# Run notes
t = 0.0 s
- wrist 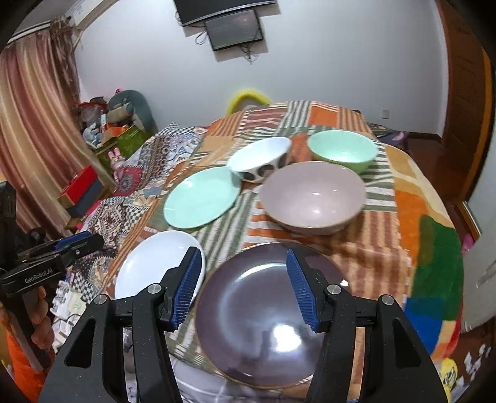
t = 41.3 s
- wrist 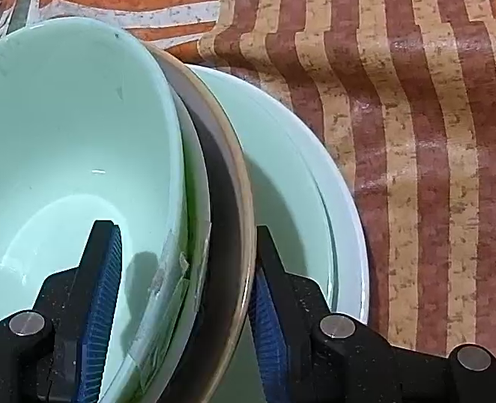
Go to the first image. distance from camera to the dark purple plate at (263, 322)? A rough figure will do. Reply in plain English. Close to 8 in.
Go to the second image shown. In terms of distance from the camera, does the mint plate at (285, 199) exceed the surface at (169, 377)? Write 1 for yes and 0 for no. 1
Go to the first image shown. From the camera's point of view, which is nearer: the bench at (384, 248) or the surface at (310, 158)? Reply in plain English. I'd say the bench at (384, 248).
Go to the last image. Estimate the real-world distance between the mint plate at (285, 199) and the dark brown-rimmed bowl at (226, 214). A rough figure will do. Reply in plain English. About 2 in.
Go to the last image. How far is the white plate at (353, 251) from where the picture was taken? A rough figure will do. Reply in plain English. 6 in or so.
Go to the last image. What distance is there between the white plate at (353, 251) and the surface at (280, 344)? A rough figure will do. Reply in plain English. Best guess: 3 in.
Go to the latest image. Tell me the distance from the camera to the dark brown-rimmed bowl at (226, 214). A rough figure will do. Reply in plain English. Approximately 4 in.
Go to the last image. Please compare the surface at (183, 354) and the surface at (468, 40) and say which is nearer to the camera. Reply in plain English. That's the surface at (183, 354).
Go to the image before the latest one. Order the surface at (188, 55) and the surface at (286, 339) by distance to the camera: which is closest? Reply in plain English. That would be the surface at (286, 339).
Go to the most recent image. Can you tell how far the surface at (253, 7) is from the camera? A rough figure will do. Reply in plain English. The surface at (253, 7) sits about 8 in away.
